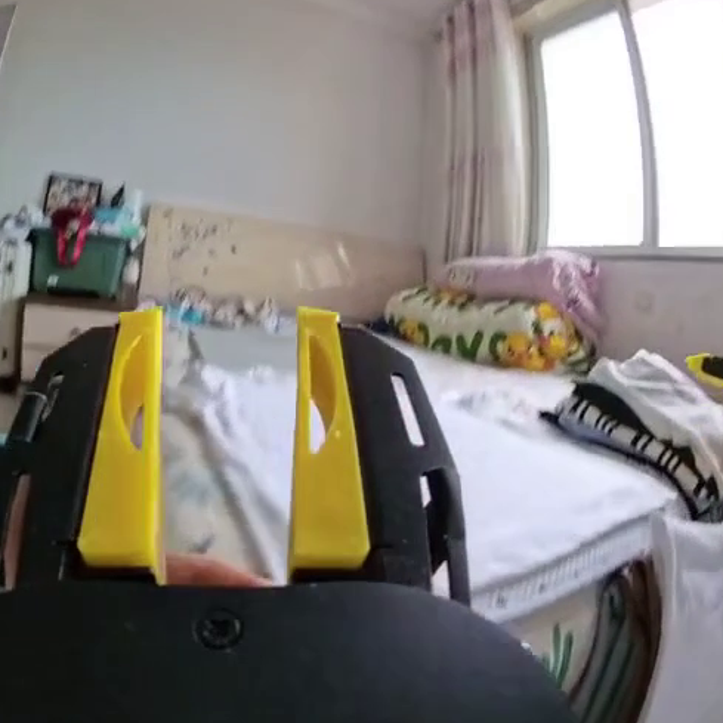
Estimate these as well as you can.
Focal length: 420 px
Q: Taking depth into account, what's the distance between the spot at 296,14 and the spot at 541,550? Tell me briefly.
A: They're about 4.64 meters apart.
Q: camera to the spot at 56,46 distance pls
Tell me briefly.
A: Depth: 2.18 meters.
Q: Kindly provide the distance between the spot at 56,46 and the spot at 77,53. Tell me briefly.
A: Somewhere around 0.22 meters.
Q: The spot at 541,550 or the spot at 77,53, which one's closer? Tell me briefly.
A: That would be the spot at 541,550.
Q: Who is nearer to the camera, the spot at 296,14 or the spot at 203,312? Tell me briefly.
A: The closer one is the spot at 203,312.
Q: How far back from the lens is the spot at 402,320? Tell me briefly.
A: Its depth is about 3.24 meters.
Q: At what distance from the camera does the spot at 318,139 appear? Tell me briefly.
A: Depth: 3.61 meters.
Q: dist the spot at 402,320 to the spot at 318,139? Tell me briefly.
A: ~1.93 meters
